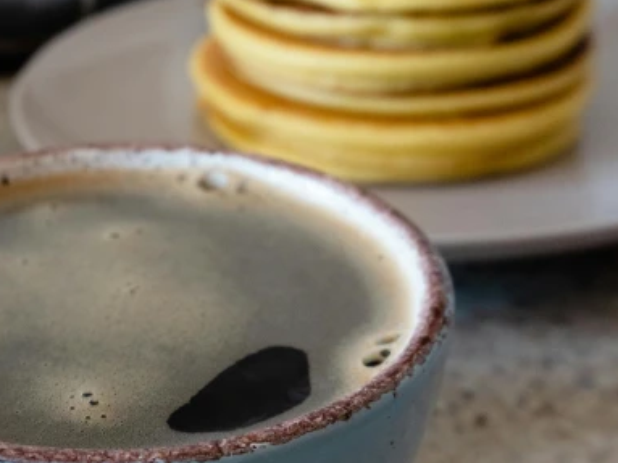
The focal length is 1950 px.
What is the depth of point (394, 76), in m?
0.506
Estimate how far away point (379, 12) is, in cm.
50.6
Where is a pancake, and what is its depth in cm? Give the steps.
Pixel: (383, 134)
Endpoints: (205, 115), (567, 147)
Span in pixels = √((567 - 205)² + (147 - 115)²) = 363 px
Actual span ≈ 9.6 cm
Distance = focal length · actual span / span in pixels = 1950 · 9.6 / 363 = 51.6 cm
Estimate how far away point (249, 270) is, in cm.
38.6
